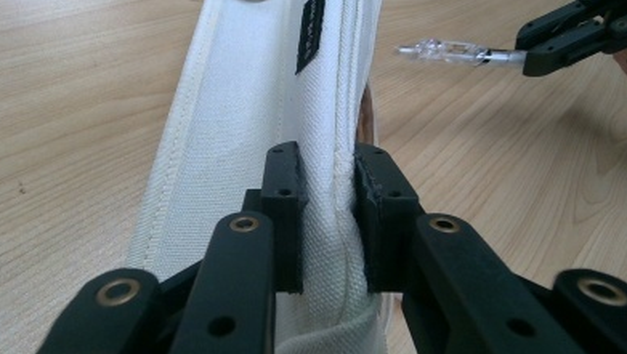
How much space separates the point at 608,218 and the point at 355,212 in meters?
0.268

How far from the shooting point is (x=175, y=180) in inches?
6.61

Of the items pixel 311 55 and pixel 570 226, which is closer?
pixel 311 55

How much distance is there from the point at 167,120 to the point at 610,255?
0.302 meters

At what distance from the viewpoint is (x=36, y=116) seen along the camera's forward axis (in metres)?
0.163

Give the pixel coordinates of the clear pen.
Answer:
[448, 52]

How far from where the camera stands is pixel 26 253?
0.447ft

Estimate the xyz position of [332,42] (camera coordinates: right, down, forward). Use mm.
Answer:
(7, -48, 123)

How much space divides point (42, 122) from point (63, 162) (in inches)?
0.99

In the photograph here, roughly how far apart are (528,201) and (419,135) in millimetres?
90

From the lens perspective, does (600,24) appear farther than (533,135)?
No

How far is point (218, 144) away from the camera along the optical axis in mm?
180

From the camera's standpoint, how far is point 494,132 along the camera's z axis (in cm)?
27.0

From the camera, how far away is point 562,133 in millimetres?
299

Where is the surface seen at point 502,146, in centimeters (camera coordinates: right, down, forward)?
(14.3, -2.3, 26.6)

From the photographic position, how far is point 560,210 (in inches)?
9.91

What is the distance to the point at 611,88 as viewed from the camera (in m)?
0.367

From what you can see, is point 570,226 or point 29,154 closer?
point 29,154
